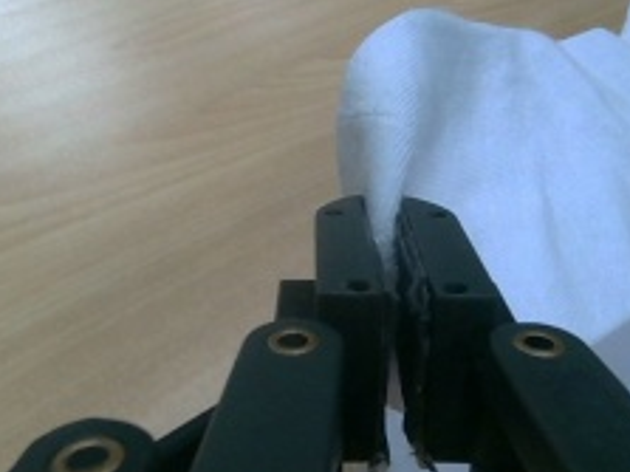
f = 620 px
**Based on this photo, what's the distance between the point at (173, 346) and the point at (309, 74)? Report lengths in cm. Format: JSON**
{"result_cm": 13.8}

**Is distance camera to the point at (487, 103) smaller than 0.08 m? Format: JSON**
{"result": false}

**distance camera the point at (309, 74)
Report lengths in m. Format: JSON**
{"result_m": 0.266}

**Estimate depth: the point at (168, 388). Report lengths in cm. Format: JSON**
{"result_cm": 17.3}

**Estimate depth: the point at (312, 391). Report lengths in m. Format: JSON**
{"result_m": 0.068}

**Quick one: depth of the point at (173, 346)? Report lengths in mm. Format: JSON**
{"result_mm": 181}

